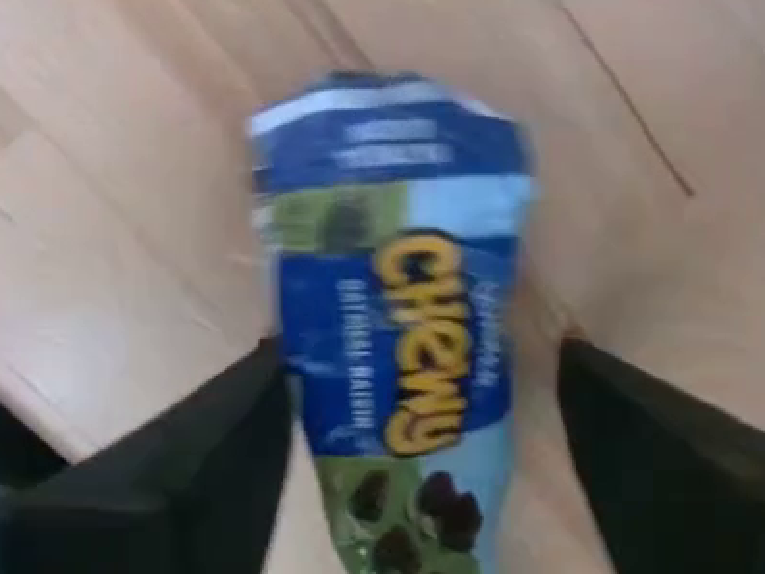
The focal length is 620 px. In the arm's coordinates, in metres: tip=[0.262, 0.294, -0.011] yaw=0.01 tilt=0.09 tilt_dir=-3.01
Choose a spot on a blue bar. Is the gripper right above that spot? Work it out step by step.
Blue bar: at (395, 301)
Going straight down, the gripper lands at: (427, 366)
Gap right in the image ≈ -0.005 m
Gap up in the image ≈ 0.023 m
Image right, in the arm's axes = (cos(yaw), sin(yaw)) = (cos(0.01), sin(0.01)) = (1.000, 0.010)
Image up, in the arm's axes = (-sin(yaw), cos(yaw)) = (-0.010, 1.000)
Move = gap right × image right + gap up × image up = -0.005 × (1.000, 0.010) + 0.023 × (-0.010, 1.000) = (-0.005, 0.023) m
Goal = tip + move = (0.262, 0.294) + (-0.005, 0.023) = (0.257, 0.317) m
Distance to move = √((-0.005)² + 0.023²) = 0.024 m
Lined up (within 0.02 m)? 0.024 ≥ 0.02, so no
